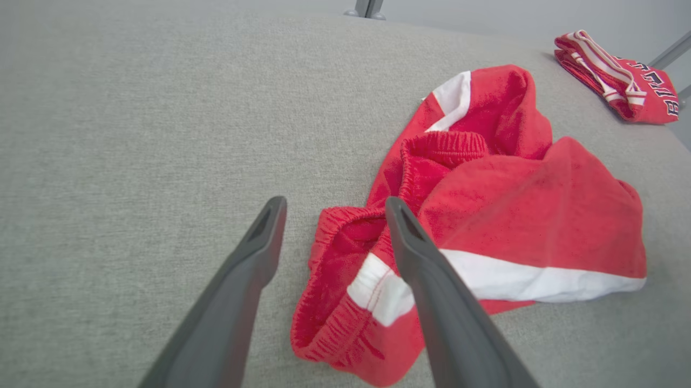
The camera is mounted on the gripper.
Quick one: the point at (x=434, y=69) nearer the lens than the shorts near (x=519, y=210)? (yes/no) No.
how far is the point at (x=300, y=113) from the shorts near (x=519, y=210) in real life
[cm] 18.3
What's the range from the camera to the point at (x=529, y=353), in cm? 18.1
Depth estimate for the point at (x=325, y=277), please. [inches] 6.0
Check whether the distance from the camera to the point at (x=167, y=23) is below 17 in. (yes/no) Yes.
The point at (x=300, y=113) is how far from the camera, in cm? 23.6
